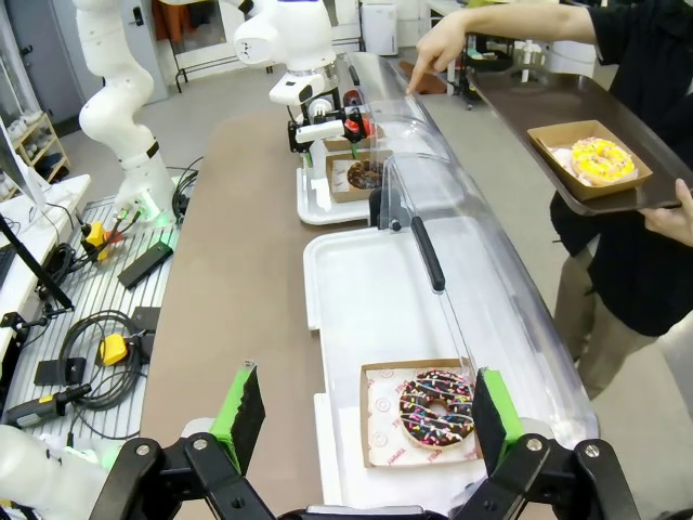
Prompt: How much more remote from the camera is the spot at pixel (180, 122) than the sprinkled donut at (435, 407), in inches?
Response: 103.5

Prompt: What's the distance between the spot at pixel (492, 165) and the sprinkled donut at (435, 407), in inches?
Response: 85.7

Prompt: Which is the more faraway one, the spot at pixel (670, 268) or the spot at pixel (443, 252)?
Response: spot at pixel (670, 268)

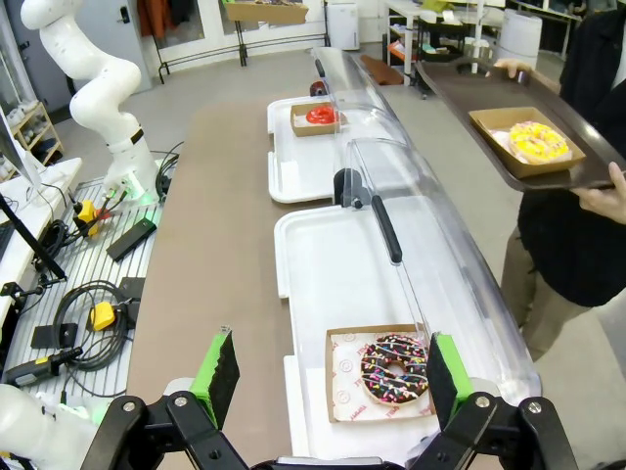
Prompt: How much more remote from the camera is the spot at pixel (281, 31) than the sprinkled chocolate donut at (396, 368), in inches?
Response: 126.1

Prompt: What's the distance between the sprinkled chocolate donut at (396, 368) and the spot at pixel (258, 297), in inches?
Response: 9.8

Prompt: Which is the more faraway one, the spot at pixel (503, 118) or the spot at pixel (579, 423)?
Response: spot at pixel (579, 423)

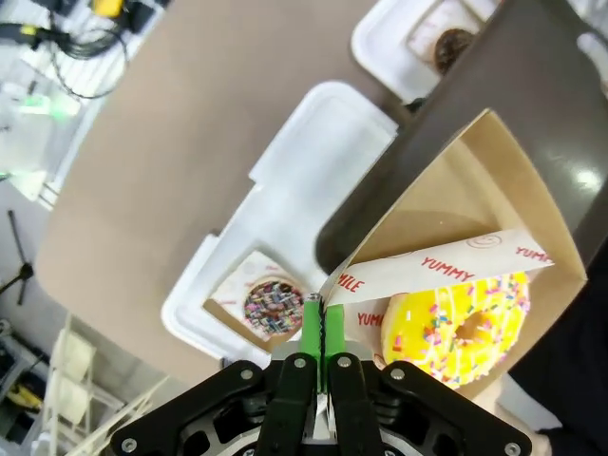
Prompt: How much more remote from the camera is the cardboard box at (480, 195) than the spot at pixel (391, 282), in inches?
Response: 1.0

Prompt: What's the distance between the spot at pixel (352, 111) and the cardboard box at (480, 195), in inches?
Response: 13.0

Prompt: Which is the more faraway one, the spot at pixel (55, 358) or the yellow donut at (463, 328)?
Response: spot at pixel (55, 358)

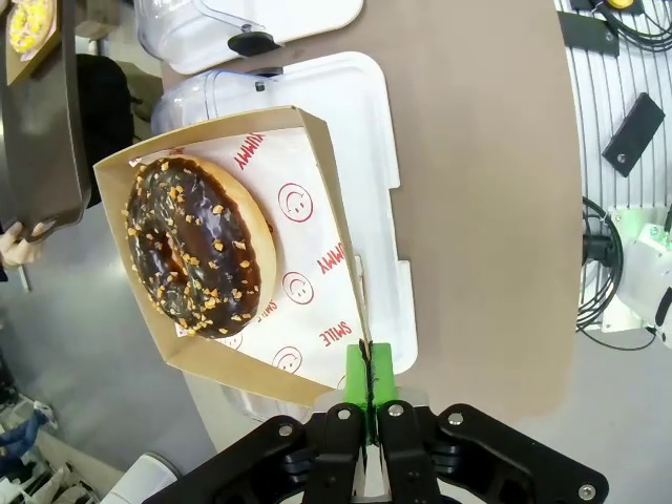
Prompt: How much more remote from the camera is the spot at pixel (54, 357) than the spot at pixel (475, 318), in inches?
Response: 78.8

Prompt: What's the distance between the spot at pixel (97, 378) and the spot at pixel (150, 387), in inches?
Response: 24.7

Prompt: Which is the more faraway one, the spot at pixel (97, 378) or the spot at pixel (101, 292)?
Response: spot at pixel (97, 378)

